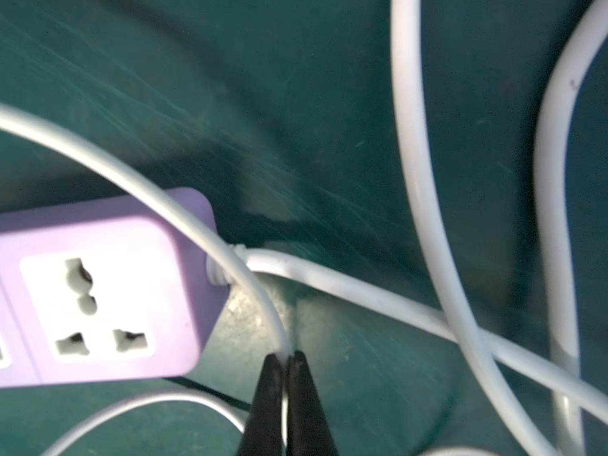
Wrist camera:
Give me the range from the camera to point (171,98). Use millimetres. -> Depth: 92 mm.
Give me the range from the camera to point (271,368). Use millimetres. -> Depth: 90 mm.
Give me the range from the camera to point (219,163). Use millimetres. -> Depth: 99 mm.
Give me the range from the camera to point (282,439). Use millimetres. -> Depth: 75 mm.
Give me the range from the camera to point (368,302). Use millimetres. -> Depth: 99 mm.
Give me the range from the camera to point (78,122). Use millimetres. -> Depth: 94 mm.
